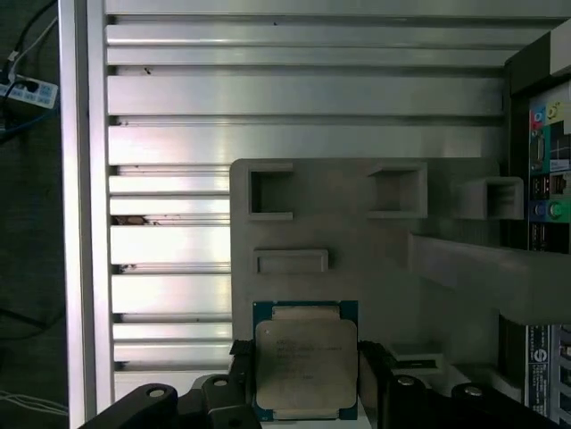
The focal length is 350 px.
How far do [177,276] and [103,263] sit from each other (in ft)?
0.200

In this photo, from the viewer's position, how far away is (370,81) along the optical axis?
0.283m

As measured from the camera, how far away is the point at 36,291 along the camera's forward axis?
1.092 m

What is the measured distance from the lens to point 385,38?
0.283 meters

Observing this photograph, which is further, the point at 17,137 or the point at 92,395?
the point at 17,137

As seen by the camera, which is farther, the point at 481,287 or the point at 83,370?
the point at 83,370

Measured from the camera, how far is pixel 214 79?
280mm

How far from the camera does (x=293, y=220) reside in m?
0.279

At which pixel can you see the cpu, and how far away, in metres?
[305,362], 0.142 metres

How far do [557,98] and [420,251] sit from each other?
14.1 centimetres

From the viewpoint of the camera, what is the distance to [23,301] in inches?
43.06

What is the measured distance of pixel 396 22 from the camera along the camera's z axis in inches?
11.12

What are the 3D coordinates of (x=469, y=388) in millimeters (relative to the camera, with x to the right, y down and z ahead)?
(55, 50, 104)

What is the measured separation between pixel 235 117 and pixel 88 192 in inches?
5.21

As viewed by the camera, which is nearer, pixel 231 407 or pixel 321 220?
pixel 231 407

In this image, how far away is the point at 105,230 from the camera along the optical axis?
281 mm

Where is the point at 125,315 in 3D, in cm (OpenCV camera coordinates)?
(-13.1, 7.8, 28.6)

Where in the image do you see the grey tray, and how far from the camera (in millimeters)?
[357, 259], 281 millimeters

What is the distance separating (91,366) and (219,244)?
145mm
